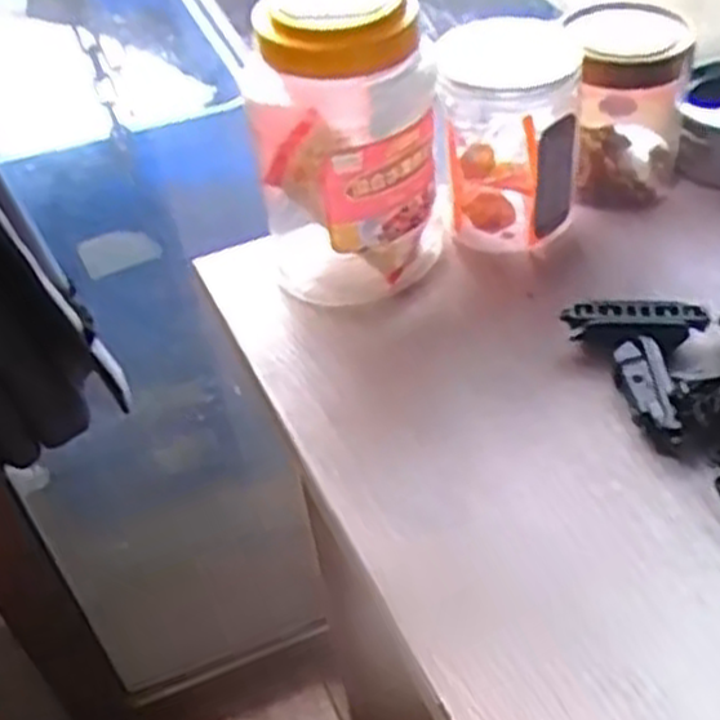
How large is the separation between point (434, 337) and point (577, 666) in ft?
0.82

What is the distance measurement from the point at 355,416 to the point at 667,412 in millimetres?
174

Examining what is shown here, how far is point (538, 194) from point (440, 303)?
89 millimetres

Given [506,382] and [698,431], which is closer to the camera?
[698,431]

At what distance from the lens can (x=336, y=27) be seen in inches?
19.60

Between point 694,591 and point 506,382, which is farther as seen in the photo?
point 506,382

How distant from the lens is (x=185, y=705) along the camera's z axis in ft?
4.02

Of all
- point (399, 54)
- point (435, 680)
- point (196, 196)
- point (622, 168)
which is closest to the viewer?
point (435, 680)

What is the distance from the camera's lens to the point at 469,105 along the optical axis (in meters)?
0.57

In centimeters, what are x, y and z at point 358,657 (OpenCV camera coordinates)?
(-0.3, 37.8, 121.0)

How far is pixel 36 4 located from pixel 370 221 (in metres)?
0.52

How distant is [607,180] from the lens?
627 millimetres

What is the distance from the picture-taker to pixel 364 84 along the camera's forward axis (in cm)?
51.0

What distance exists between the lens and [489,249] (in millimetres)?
607

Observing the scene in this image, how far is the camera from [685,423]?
1.548 ft

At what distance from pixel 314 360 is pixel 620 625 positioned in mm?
238

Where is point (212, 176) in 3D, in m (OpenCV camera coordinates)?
(-0.172, -0.214, 1.175)

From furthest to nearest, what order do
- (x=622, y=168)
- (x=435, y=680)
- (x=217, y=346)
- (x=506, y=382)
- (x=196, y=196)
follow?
(x=196, y=196) > (x=217, y=346) > (x=622, y=168) > (x=506, y=382) > (x=435, y=680)

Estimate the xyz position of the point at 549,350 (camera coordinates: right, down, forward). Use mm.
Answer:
(110, -6, 561)

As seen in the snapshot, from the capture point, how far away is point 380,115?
530 millimetres

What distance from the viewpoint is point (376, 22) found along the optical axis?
49.9cm

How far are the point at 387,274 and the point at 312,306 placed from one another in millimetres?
49
